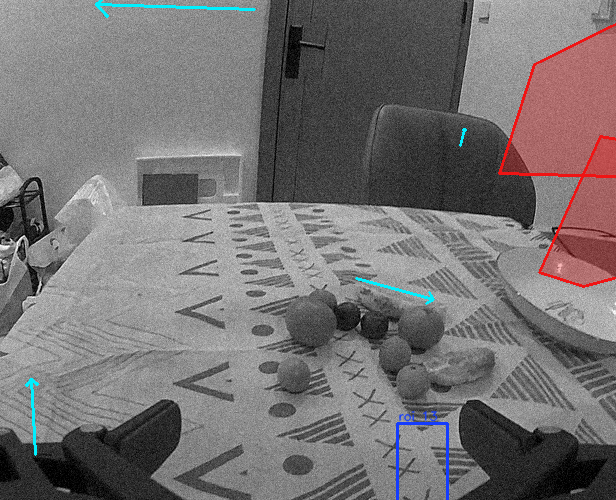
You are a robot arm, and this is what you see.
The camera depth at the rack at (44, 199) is 165.7 centimetres.
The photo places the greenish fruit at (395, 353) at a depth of 30.9 centimetres.
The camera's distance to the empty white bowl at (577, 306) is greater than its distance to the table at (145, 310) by 7.3 centimetres.
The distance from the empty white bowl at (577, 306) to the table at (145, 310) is 47.2 centimetres.
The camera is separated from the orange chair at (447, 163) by 95.3 centimetres.
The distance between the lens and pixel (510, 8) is 134.9 centimetres.
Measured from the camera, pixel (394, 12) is 159.8 centimetres away.
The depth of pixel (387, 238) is 55.0 centimetres.
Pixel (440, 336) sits 33.8 centimetres from the camera.
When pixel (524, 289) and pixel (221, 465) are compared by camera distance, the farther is pixel (524, 289).
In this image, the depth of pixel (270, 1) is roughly 151.1 centimetres.
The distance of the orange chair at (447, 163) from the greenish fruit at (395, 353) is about 75.2 centimetres.
